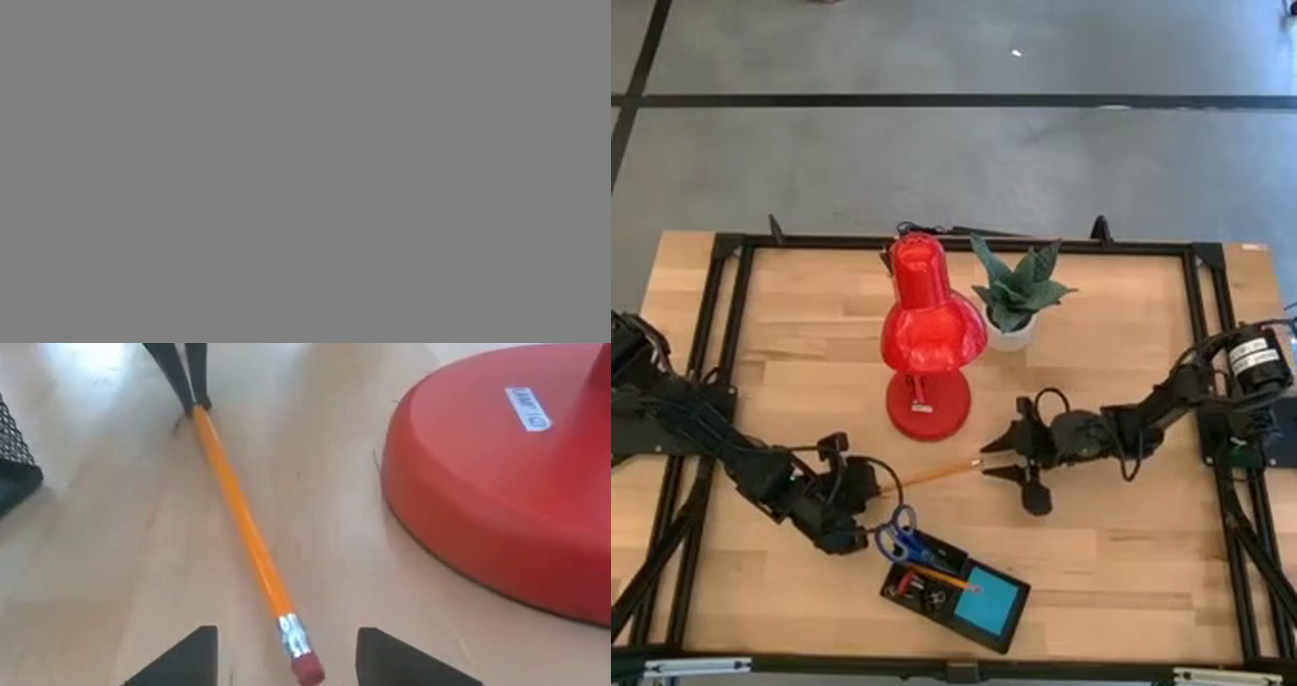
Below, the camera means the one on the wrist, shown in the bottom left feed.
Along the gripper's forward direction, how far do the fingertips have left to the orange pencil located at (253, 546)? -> Close to 63 mm.
